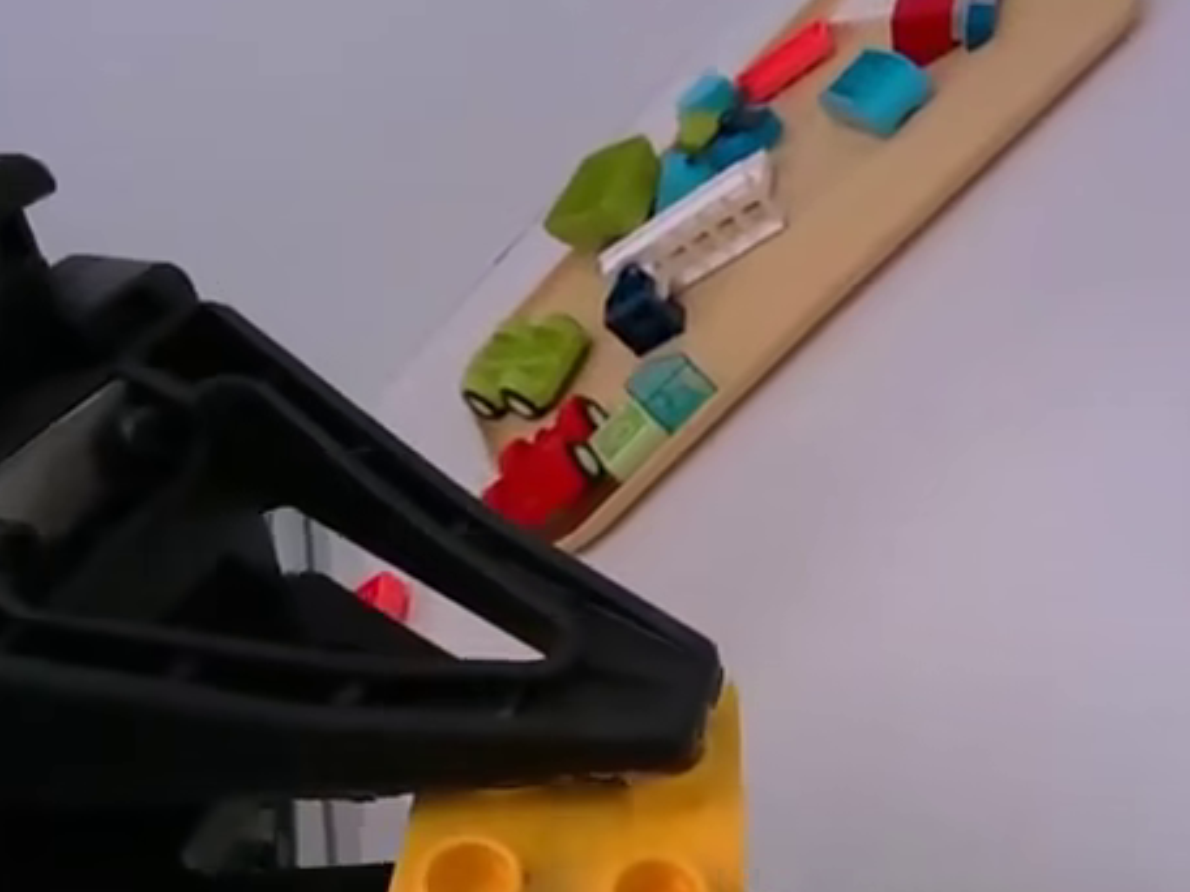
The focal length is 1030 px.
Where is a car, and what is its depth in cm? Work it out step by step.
Position in the image: (518, 374)
Endpoints: (484, 416), (567, 316)
Apparent size = √((567 − 484)² + (416 − 316)²) = 130 px
True size ≈ 8.0 cm
Distance from the camera = focal length × true size / apparent size = 1030 × 8.0 / 130 = 63.4 cm
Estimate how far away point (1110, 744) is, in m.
0.284
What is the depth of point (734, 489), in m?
0.460
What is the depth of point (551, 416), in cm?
60.5
